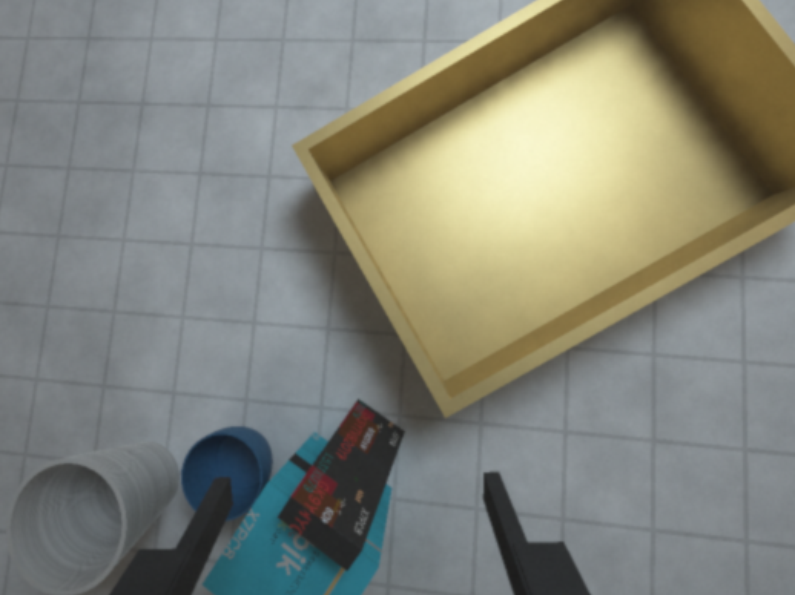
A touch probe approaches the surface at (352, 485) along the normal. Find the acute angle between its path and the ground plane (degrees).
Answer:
14
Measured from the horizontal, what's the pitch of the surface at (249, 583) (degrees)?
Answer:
0
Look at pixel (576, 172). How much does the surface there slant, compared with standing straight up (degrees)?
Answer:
90
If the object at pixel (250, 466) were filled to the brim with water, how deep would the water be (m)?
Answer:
0.038
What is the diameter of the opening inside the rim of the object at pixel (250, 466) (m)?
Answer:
0.054
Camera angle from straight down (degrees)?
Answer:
4
